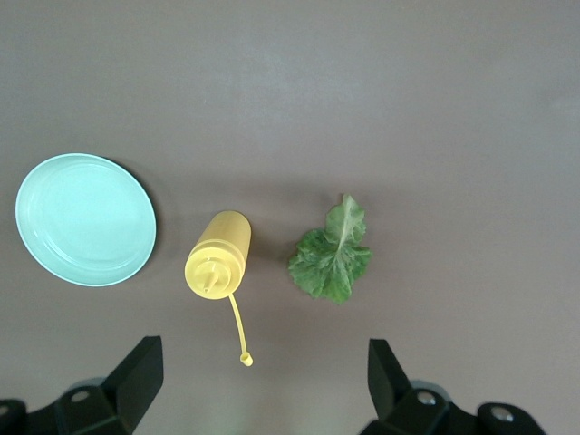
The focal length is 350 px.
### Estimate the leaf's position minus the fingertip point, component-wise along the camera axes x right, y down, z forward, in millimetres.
(67, 3, 368)

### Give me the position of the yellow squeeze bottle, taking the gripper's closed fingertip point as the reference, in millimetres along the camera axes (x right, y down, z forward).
(-69, -14, 205)

